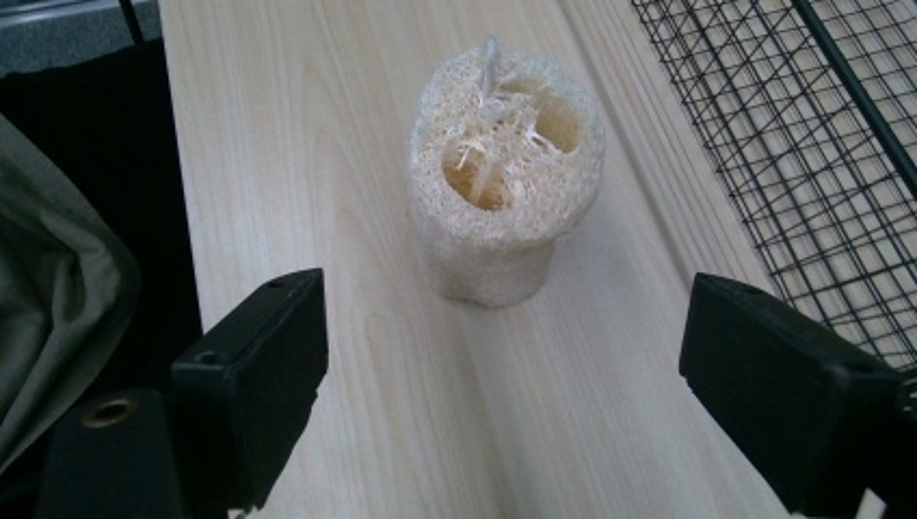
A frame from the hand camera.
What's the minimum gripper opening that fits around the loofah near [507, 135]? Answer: 2.2 in.
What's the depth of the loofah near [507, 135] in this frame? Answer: 5.5 in.
